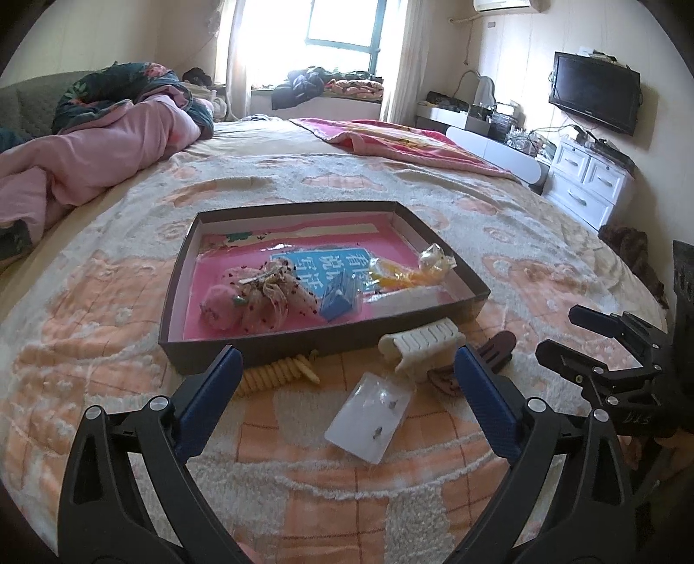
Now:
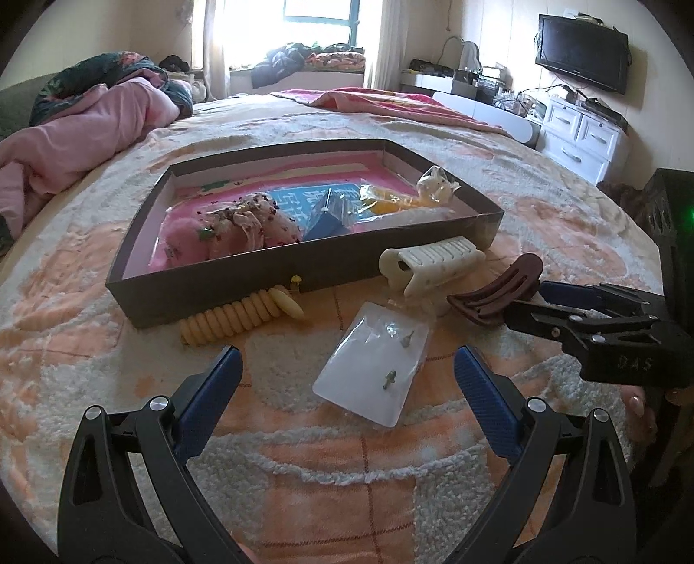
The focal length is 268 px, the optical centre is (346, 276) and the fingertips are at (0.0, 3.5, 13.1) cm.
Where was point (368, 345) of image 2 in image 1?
[364, 408]
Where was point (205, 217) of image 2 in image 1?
[237, 283]
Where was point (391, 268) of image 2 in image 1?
[387, 349]
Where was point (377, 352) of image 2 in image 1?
[370, 412]
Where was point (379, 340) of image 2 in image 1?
[372, 404]
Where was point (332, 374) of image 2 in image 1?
[337, 426]
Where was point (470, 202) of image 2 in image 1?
[463, 277]
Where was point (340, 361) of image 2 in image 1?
[344, 418]
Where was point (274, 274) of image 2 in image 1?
[298, 347]
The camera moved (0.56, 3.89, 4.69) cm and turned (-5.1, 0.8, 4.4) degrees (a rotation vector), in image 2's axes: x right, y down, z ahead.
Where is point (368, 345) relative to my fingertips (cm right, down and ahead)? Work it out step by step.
Match in image 1: (364, 408)
Lens distortion: too large to triangulate
Estimated depth ≈ 12.7 cm
Right of the camera = (x − centre x) × depth / focal length = (368 − 346) × 12.7 / 268 = 1.0 cm
Down from the camera = (y − centre y) × depth / focal length = (345 − 276) × 12.7 / 268 = 3.3 cm
From the fingertips = (right, down, depth) − fingertips = (1.0, 3.3, 12.7) − (0.0, 3.5, 13.1) = (1.0, -0.2, -0.4) cm
Between the fingers? yes
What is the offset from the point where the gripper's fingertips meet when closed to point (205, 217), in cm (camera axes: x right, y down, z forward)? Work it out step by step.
Match in image 1: (237, 283)
Lens distortion: too large to triangulate
Estimated depth ≈ 17.3 cm
Right of the camera ≈ -10.2 cm
Down from the camera ≈ -4.3 cm
From the fingertips = (right, down, depth) − fingertips = (-10.2, -4.3, 17.3) − (0.0, 3.5, 13.1) = (-10.2, -7.8, 4.2) cm
Between the fingers? no
